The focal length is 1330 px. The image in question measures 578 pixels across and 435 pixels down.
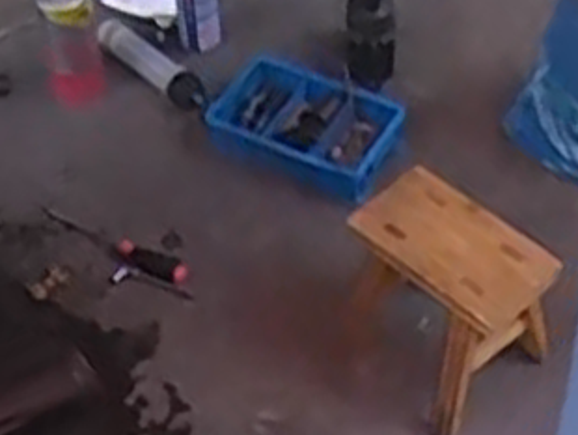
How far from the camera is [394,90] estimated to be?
2007 mm

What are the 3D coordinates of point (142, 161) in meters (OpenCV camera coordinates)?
(-0.216, -0.082, 2.033)

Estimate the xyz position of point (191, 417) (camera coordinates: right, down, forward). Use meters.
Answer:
(-0.123, 0.253, 1.704)

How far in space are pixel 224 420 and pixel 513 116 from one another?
0.681m

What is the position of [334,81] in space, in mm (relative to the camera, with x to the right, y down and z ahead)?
(69, -203, 2007)

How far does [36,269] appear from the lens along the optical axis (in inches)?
72.62

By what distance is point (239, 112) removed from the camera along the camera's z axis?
6.452 feet

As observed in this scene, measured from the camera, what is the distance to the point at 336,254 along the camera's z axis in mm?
1904

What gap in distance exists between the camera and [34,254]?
1860 millimetres

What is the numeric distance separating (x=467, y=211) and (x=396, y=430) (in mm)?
295

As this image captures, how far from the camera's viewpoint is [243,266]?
1939mm

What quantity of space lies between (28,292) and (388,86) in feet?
1.977

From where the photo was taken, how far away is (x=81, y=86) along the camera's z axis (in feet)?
6.878

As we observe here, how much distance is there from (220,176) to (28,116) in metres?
0.313

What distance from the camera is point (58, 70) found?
2.102 m

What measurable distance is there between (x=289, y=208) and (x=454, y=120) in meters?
0.281

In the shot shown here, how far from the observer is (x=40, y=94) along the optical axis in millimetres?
2089

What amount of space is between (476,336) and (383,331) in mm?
223
